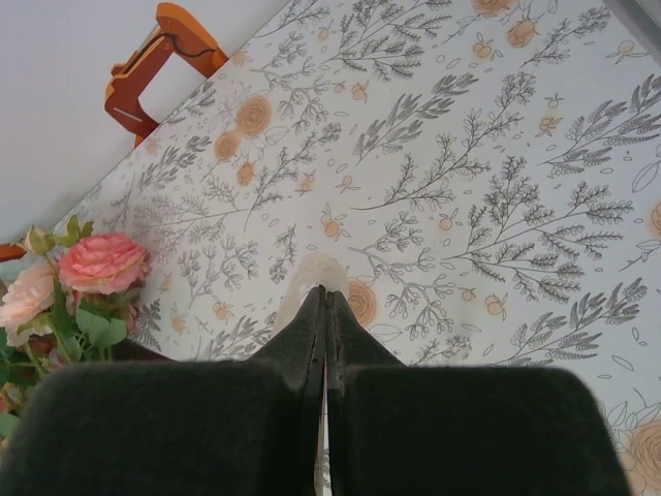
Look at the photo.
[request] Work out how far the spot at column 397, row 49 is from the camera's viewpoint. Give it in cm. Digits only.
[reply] 32.9
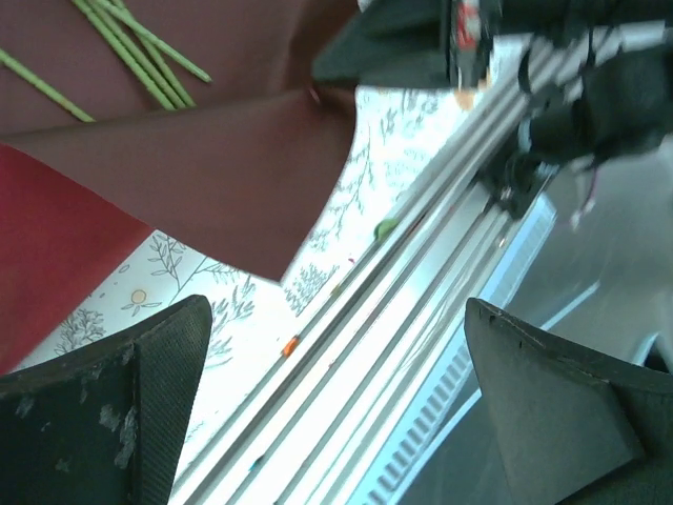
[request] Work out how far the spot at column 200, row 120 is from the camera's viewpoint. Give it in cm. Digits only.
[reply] 24.1
